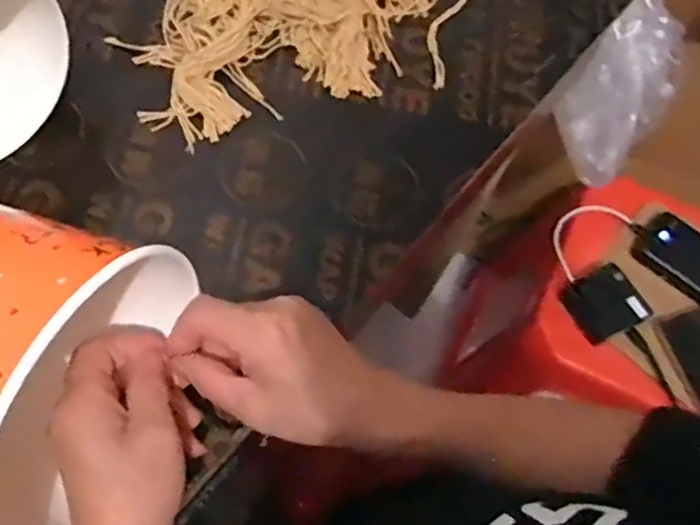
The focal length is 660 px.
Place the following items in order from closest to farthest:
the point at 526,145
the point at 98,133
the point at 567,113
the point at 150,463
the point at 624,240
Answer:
the point at 150,463 < the point at 98,133 < the point at 567,113 < the point at 624,240 < the point at 526,145

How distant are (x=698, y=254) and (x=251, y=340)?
0.707m

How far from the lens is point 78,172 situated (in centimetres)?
45.4

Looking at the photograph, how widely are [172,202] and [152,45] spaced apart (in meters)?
0.137

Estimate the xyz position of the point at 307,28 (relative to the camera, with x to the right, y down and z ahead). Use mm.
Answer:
(-34, -180, 510)

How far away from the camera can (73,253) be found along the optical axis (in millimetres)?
283

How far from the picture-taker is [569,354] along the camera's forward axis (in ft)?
2.678

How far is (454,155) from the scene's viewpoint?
49.8 centimetres

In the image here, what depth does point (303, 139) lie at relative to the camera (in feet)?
1.592

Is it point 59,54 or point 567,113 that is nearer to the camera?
point 59,54

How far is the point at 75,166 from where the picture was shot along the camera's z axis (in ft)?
1.493

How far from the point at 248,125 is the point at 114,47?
127 millimetres

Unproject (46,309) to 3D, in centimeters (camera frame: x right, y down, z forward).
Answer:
(-12.3, 1.9, 25.6)

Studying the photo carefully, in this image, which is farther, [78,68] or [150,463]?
[78,68]

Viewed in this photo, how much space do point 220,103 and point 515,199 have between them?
65.9 centimetres

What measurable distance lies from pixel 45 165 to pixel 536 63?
0.380 m

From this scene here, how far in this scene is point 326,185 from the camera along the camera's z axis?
18.58 inches

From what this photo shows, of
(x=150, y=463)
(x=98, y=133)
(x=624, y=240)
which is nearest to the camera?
(x=150, y=463)

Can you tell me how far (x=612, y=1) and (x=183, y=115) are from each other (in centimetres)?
36.2

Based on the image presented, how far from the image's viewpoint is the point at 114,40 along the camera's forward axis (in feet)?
1.645

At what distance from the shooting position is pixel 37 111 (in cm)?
43.1

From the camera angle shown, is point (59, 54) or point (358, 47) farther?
point (358, 47)

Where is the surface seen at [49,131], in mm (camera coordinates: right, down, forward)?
(-218, -95, 461)
